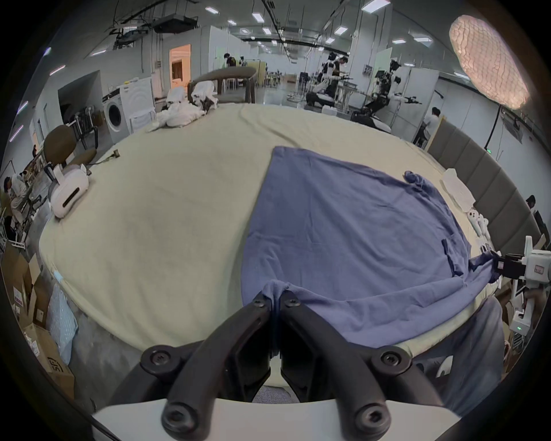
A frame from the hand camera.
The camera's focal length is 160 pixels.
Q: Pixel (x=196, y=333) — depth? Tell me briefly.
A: The range from the camera to pixel (x=196, y=333) is 138 mm.
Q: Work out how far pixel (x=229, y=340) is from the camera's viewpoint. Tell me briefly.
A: The estimated depth of pixel (x=229, y=340) from the camera is 57 mm.
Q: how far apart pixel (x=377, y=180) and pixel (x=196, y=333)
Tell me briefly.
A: The distance of pixel (x=377, y=180) from pixel (x=196, y=333) is about 496 mm.
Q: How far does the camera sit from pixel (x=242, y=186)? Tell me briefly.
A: The camera sees pixel (x=242, y=186) at a depth of 298 mm.
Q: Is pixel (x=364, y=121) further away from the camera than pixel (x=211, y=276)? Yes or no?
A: Yes.
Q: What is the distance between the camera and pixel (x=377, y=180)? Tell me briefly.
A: Seen from the camera, pixel (x=377, y=180) lies at a depth of 379 mm.
